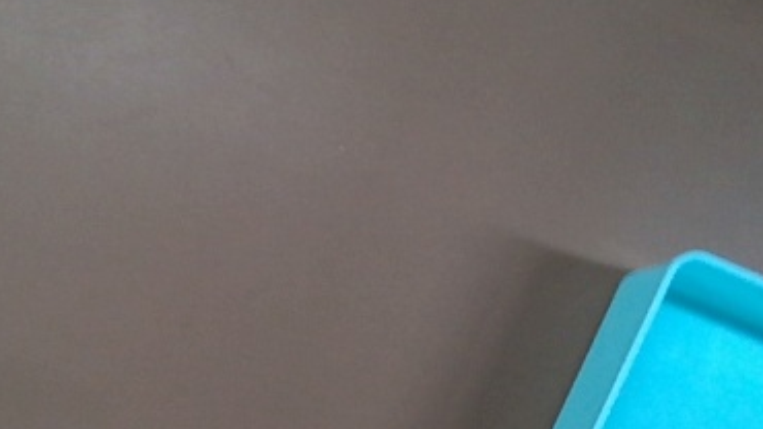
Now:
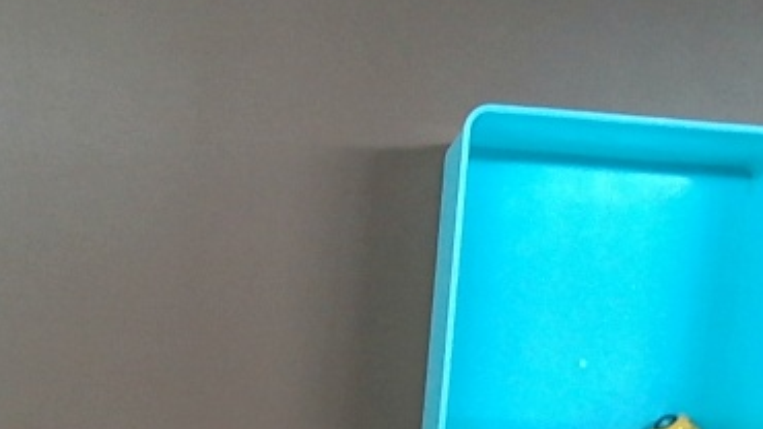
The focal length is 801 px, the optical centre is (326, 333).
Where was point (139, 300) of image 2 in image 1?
[252, 316]
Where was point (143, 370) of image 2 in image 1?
[230, 388]
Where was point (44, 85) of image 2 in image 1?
[237, 69]
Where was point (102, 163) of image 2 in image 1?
[265, 167]
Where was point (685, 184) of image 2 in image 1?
out of view
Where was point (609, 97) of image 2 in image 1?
out of view
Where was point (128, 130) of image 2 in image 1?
[304, 143]
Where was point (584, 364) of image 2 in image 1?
out of view
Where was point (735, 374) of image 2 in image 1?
out of view
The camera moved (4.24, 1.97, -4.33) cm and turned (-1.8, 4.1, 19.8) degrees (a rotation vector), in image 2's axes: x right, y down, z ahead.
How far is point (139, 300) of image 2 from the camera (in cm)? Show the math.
Match in image 1: (252, 316)
Lens distortion: small
Corrected for the turn = (252, 316) rotated by (1.8, -4.1, -19.8) degrees = (189, 327)
Parallax in x = 189 - 139 = 50 px
Pixels from centre = 189 - 326 = -137 px
Depth = (focal length * move right - pixels from centre * move ahead) / parallax = (801 * 4.24 - (-137) * (-4.33)) / 50 = (3396.24 - 593.21) / 50 = 2803.03 / 50 = 56.1 cm
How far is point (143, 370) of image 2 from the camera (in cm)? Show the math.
Match in image 1: (230, 388)
Lens distortion: small
Corrected for the turn = (230, 388) rotated by (1.8, -4.1, -19.8) degrees = (193, 403)
Parallax in x = 193 - 143 = 50 px
Pixels from centre = 193 - 326 = -133 px
Depth = (focal length * move right - pixels from centre * move ahead) / parallax = (801 * 4.24 - (-133) * (-4.33)) / 50 = (3396.24 - 575.89) / 50 = 2820.35 / 50 = 56.4 cm
